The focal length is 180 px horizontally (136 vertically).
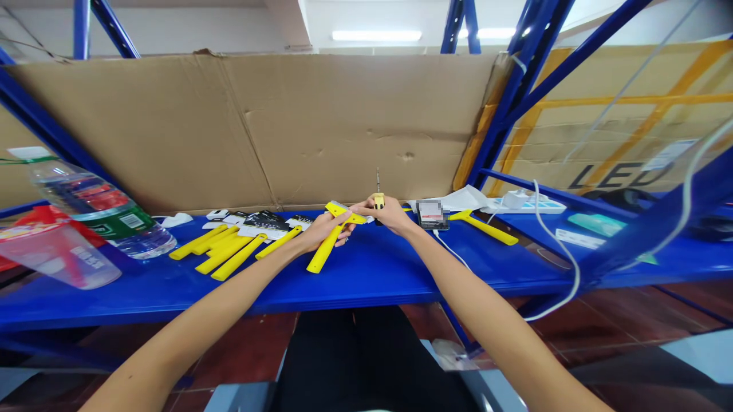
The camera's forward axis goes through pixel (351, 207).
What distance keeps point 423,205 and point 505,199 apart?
26.1cm

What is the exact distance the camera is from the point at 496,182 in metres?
0.649

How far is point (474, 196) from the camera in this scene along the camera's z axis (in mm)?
616

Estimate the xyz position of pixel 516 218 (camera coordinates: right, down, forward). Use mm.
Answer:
(554, 51, 606)

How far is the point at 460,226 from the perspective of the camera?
566mm

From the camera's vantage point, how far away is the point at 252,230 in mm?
473

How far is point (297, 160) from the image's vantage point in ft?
1.707

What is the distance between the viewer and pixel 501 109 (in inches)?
17.98

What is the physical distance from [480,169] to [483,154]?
63 millimetres

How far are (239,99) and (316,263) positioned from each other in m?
0.542

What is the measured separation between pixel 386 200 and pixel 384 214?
46mm

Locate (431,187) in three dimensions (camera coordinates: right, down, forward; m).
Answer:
(0.292, -0.092, 0.659)

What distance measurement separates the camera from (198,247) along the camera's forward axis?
451 millimetres

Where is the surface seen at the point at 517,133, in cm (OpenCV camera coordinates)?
(48.0, -28.1, 52.2)

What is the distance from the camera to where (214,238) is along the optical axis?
1.583 ft

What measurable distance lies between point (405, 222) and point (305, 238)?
0.690ft

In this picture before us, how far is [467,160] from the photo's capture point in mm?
570

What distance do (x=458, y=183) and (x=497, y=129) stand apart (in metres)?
0.222
